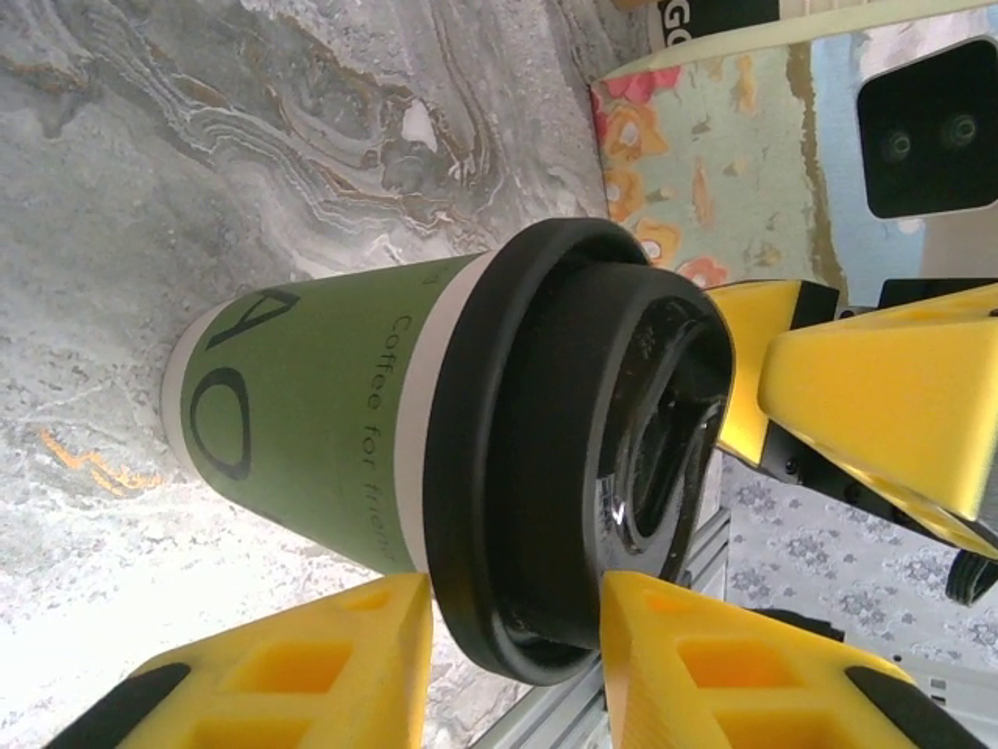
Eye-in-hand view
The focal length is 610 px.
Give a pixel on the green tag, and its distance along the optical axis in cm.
I can't tell, because I don't see any green tag.

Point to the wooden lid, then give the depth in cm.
This image doesn't seem to have a wooden lid in it.

Say the depth of the black lid located at (529, 470). Measure in cm.
8.6cm.

